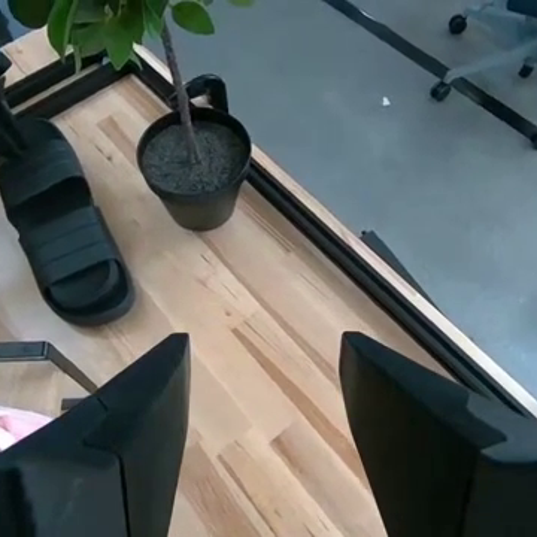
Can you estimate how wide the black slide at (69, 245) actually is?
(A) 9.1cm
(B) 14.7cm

(A)

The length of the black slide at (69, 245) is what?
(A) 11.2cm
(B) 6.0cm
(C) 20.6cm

(C)

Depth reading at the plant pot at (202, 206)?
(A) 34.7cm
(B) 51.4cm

(B)

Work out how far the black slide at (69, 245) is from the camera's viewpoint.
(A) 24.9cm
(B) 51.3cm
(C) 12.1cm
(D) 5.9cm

(B)

